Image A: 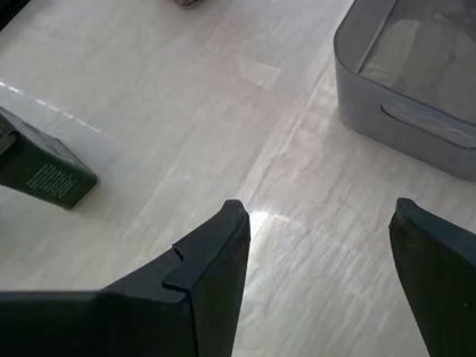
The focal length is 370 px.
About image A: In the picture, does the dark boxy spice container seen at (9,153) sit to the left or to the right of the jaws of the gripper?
Left
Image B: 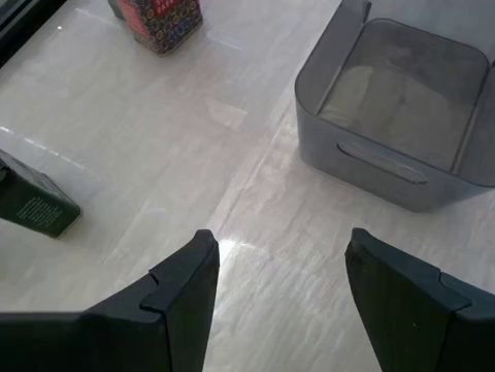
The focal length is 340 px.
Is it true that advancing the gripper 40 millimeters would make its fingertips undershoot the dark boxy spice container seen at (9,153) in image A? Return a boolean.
True
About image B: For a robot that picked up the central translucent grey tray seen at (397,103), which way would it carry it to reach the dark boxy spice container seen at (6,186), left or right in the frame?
Left
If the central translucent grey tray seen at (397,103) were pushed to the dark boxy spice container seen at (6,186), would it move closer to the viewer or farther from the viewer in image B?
Closer
